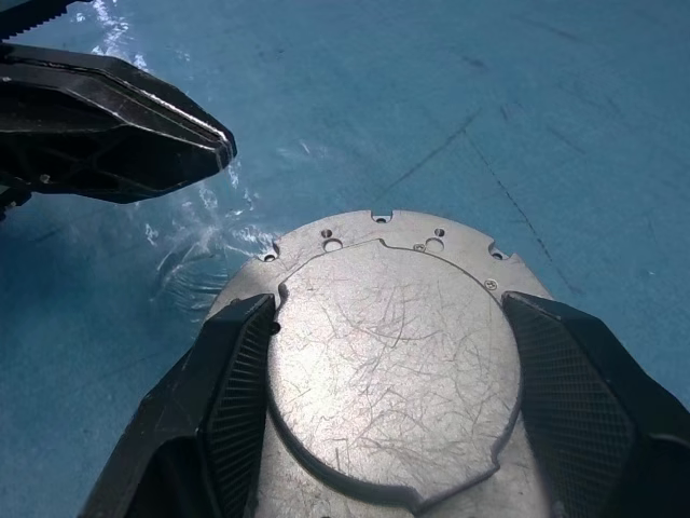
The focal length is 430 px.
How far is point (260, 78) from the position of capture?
9.08 inches

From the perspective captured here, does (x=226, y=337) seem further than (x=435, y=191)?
No

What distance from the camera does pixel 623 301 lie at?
15.2 cm

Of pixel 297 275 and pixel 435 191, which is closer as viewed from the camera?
pixel 297 275

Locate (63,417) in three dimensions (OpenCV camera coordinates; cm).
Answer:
(-8.2, 4.7, 12.6)

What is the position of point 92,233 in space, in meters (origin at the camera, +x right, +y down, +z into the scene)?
(-0.098, -0.010, 0.167)

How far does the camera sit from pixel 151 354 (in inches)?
5.42

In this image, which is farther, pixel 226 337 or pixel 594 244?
pixel 594 244

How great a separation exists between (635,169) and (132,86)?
0.667ft

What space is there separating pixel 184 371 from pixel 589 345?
69mm

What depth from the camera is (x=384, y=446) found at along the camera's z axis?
82mm

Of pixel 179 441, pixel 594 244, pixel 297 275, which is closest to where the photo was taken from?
pixel 179 441

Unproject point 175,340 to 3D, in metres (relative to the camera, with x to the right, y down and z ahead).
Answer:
(-0.055, 0.027, 0.141)

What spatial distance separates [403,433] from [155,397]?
0.152 ft

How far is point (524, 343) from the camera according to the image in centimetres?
9.2

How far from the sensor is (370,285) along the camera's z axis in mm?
104

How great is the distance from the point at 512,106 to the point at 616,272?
10.2 cm

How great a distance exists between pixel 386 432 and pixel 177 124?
0.267 ft

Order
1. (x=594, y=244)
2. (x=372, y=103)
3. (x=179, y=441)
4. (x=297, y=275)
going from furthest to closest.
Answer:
1. (x=372, y=103)
2. (x=594, y=244)
3. (x=297, y=275)
4. (x=179, y=441)

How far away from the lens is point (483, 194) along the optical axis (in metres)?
0.182

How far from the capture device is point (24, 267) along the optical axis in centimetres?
15.9

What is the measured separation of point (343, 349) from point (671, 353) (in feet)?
0.388

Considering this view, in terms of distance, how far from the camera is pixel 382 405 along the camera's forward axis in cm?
8.7
